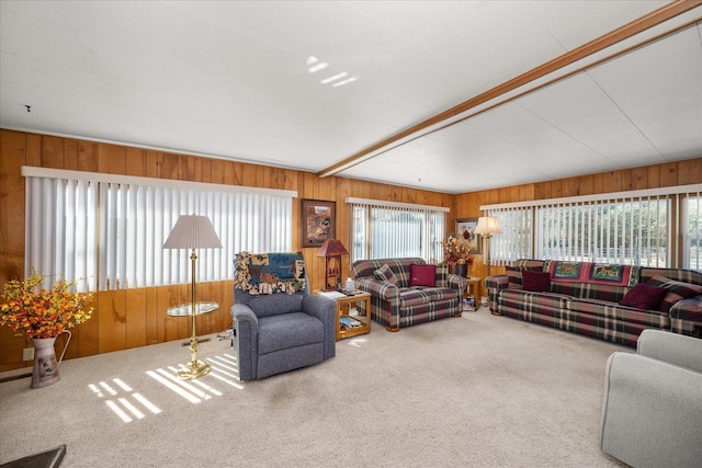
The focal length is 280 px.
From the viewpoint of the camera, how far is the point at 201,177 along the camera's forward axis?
11.8 feet

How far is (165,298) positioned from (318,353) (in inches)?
81.4

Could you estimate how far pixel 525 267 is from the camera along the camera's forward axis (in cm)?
473

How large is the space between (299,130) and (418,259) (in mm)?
3301

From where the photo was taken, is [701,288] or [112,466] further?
[701,288]

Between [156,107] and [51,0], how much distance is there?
3.56 ft

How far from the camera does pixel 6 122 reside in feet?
8.33

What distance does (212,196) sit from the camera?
367 centimetres

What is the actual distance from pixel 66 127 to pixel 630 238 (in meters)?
7.15

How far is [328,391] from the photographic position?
2.29 meters

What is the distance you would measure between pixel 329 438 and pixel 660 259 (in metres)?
5.02

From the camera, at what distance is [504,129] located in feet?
8.86

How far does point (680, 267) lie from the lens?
12.1 ft

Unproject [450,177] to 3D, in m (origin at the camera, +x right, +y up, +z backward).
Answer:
(1.72, 0.99, -4.79)

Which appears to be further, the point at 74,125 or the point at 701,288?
the point at 701,288

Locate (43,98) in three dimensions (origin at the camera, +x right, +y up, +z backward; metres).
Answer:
(-2.35, 1.04, -2.12)

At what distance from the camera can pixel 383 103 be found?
219cm

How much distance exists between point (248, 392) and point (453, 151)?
3329mm

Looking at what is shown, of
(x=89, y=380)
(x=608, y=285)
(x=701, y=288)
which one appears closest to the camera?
(x=89, y=380)

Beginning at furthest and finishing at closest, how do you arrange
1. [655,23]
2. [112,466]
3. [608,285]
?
[608,285]
[112,466]
[655,23]

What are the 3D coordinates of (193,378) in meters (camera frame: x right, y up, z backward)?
(-1.43, -1.32, -2.52)

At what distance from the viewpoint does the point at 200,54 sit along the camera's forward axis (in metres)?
1.59

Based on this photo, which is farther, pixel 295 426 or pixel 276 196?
pixel 276 196
